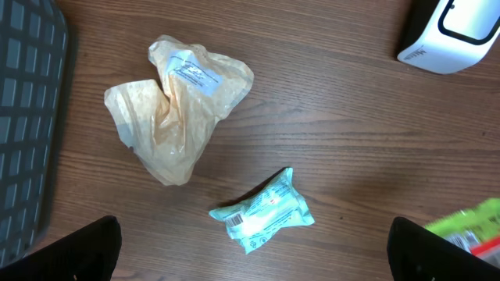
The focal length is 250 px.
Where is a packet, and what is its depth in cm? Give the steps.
Position in the image: (275, 210)
Edges: (229, 235), (300, 195)
Apparent size = sqrt((300 - 229)^2 + (235 - 195)^2) = 81 px
True size: about 11.3 cm
Distance = focal length * true size / apparent size = 250 * 11.3 / 81 = 34.9 cm
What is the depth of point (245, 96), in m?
0.37
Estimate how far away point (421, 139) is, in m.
0.39
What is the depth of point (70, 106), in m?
0.35
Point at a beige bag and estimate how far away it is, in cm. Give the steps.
Position in the image: (166, 122)
Edges: (135, 153), (205, 49)
Apparent size = sqrt((205 - 135)^2 + (153 - 49)^2) = 125 px
True size: about 16.0 cm
Distance = focal length * true size / apparent size = 250 * 16.0 / 125 = 32.0 cm
